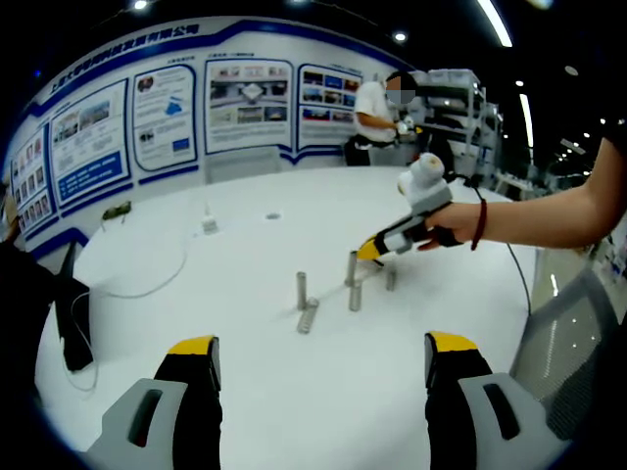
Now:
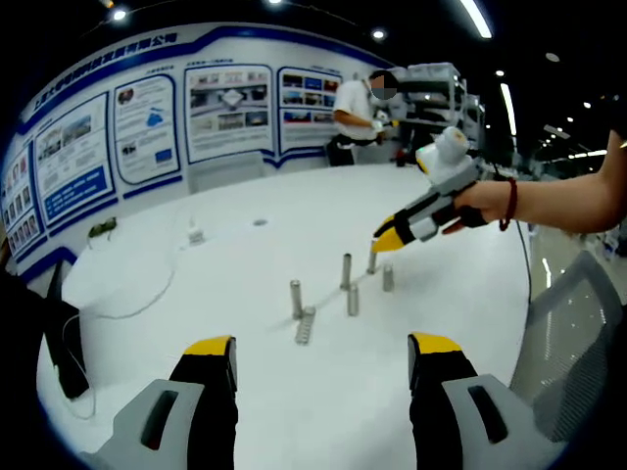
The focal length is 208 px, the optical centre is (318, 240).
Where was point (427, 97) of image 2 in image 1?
[446, 103]
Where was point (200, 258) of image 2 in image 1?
[212, 246]
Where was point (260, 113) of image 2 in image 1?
[279, 108]
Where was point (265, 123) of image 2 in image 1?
[284, 119]
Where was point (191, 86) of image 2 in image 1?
[211, 78]
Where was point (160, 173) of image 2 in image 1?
[176, 162]
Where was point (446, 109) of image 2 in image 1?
[464, 116]
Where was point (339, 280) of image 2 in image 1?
[344, 276]
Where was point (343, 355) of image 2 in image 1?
[341, 347]
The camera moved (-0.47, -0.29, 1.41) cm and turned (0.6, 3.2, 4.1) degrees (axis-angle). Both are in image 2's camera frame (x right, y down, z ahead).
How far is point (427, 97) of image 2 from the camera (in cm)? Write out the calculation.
Match in image 1: (446, 103)
Lens distortion: too large to triangulate
Depth ≈ 274.7 cm
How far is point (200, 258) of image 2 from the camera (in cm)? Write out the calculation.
Match in image 1: (212, 246)
Lens distortion: too large to triangulate
Depth ≈ 38.4 cm
